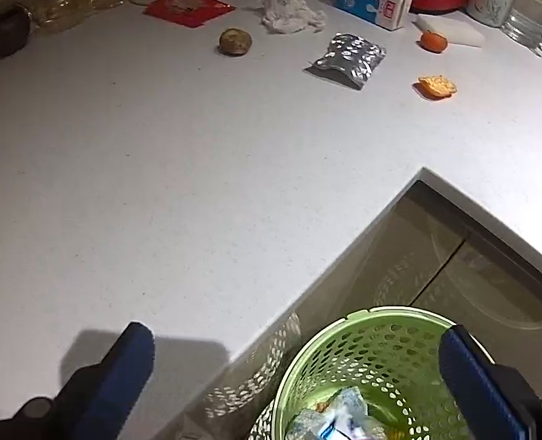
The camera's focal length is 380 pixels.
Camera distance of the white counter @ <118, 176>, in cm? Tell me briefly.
Roughly 28.5 cm.
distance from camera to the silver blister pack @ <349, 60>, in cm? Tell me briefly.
Looks like 38.5 cm.
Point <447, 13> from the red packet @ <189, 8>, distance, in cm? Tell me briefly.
I get 46.3 cm.
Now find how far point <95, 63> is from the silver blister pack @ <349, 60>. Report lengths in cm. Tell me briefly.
approx 29.6 cm
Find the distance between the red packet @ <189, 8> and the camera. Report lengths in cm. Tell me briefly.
About 47.1 cm.
